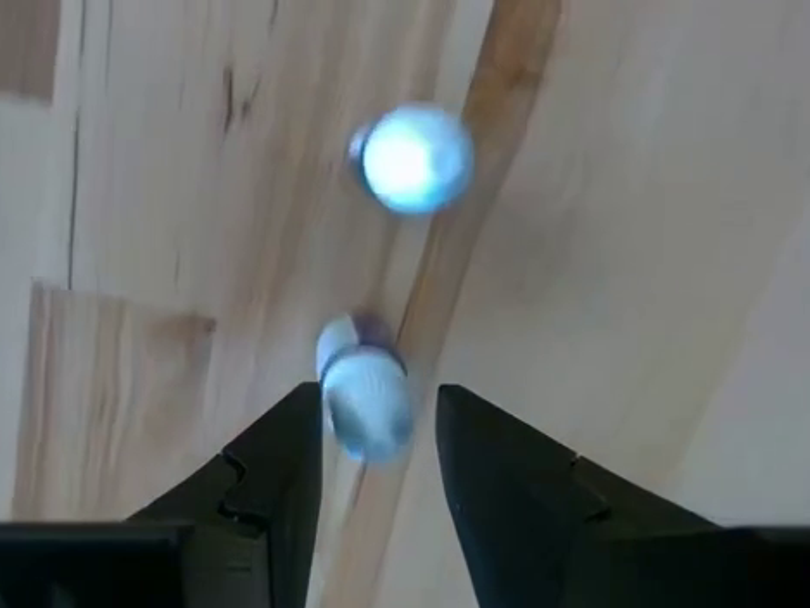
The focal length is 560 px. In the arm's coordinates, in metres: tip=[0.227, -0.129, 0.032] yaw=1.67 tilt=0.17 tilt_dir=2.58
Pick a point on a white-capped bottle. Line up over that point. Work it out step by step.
White-capped bottle: pixel (365, 396)
Going straight down, the gripper lands at: (389, 414)
Gap right in the image ≈ -0.005 m
Gap up in the image ≈ 0.003 m
Image right, in the arm's axes = (cos(yaw), sin(yaw)) = (cos(1.67), sin(1.67)) = (-0.099, 0.995)
Image up, in the arm's axes = (-sin(yaw), cos(yaw)) = (-0.995, -0.099)
Move = gap right × image right + gap up × image up = -0.005 × (-0.099, 0.995) + 0.003 × (-0.995, -0.099) = (-0.002, -0.005) m
Goal = tip + move = (0.227, -0.129) + (-0.002, -0.005) = (0.225, -0.134) m
Distance to move = √((-0.002)² + (-0.005)²) = 0.005 m
Lined up already (within 0.02 m)? 0.005 < 0.02, so yes
